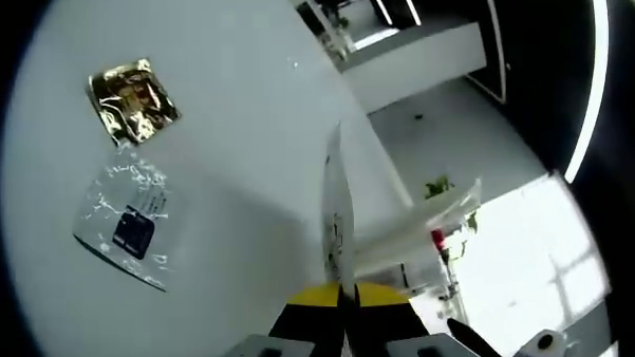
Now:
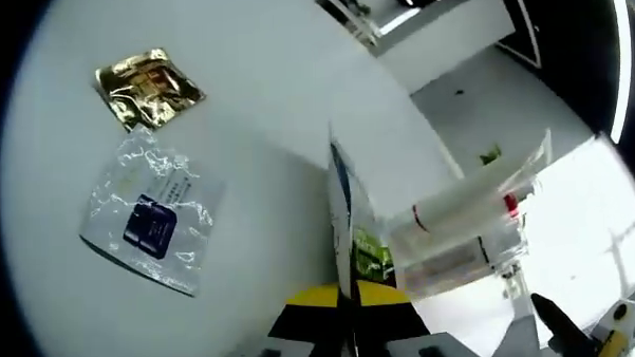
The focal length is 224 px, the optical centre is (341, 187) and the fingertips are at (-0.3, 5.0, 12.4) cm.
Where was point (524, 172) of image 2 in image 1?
[451, 213]
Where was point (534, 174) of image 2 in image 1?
[462, 215]
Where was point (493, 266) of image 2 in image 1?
[415, 290]
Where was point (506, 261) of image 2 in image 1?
[432, 285]
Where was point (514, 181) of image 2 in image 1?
[441, 219]
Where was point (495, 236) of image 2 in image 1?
[418, 263]
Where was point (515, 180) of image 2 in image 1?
[442, 218]
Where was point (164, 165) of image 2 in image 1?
[145, 180]
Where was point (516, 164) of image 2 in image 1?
[447, 203]
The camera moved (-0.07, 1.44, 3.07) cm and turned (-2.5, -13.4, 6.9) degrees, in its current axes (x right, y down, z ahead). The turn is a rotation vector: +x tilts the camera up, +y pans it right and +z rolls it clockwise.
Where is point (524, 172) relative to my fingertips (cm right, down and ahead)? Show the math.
In image 1: (451, 213)
Lens distortion: too large to triangulate
Depth by eye: about 15.2 cm
Right of the camera: about 16.5 cm
Down from the camera: about -1.3 cm
Offset = (right, down, depth) - fingertips = (16.5, -1.3, 15.2) - (-0.3, 5.0, 12.4) = (16.8, -6.3, 2.8) cm
Would closing now pinch that exact spot? no
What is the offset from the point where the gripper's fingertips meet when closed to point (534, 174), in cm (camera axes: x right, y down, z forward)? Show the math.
In image 1: (462, 215)
Lens distortion: too large to triangulate
Depth by eye: about 15.7 cm
Right of the camera: about 18.7 cm
Down from the camera: about -1.2 cm
Offset = (right, down, depth) - fingertips = (18.7, -1.2, 15.7) - (-0.3, 5.0, 12.4) = (19.0, -6.2, 3.3) cm
Would closing now pinch that exact spot? no
